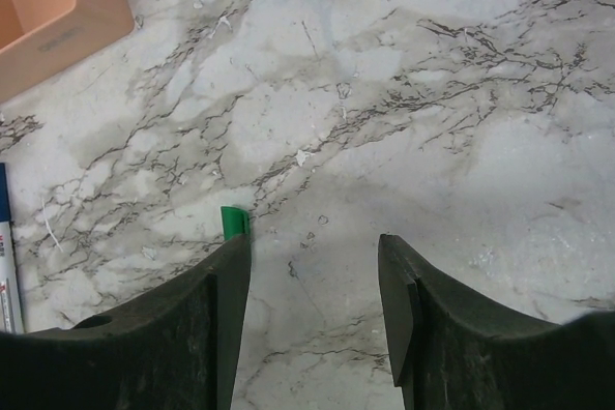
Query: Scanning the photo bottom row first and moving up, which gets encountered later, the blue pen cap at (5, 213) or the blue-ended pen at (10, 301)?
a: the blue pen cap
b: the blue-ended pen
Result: a
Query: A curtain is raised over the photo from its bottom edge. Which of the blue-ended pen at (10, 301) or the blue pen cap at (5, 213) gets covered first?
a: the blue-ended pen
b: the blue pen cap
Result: a
